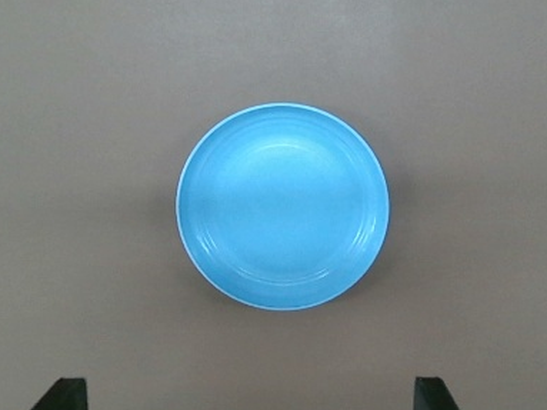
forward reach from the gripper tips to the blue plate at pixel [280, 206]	0.373 m
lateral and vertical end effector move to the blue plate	Right 0.003 m, up 0.005 m
